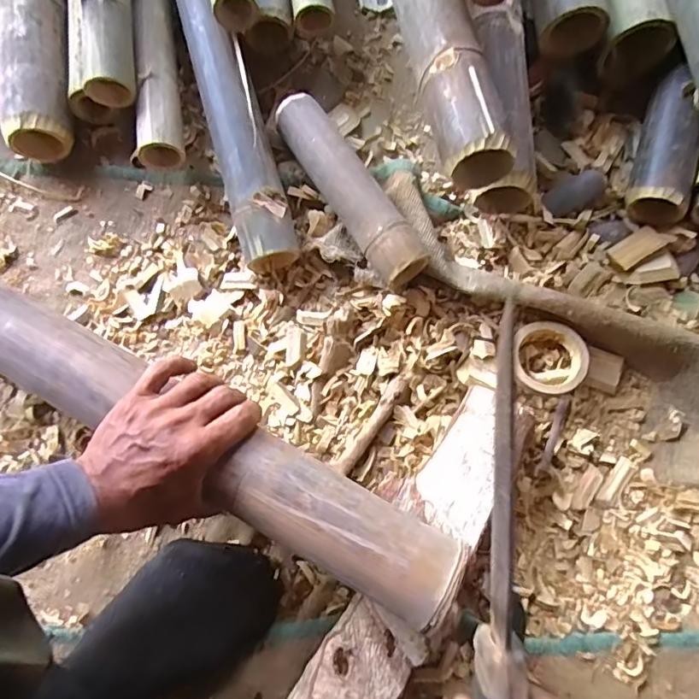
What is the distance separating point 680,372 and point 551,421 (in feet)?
0.439

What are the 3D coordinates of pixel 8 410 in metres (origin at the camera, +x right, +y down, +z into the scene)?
(-0.338, 0.061, 0.516)

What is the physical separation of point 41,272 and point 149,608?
35.9cm

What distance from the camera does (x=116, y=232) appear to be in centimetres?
56.2

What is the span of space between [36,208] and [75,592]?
1.308ft

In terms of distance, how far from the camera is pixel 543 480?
0.499m

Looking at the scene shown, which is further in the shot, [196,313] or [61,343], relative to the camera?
[196,313]

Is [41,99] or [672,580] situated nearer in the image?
[672,580]

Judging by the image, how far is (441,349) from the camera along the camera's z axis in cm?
51.8

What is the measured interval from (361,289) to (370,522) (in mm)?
240

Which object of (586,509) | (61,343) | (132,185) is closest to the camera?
(61,343)

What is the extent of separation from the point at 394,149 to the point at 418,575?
436mm

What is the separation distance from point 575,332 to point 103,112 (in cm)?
55.6

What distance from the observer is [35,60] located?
1.764 feet

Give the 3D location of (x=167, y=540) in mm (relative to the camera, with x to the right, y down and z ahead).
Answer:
(-171, 180, 491)

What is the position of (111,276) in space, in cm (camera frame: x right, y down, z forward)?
(-25.2, -7.7, 55.1)

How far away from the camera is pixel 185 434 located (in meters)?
0.389

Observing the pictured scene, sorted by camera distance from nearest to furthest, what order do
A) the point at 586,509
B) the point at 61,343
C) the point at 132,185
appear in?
the point at 61,343 < the point at 586,509 < the point at 132,185

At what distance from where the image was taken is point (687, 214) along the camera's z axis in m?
0.534

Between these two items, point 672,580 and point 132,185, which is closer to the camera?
point 672,580

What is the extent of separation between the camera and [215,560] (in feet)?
1.542

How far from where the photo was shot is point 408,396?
1.692 feet

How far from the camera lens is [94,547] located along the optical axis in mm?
491
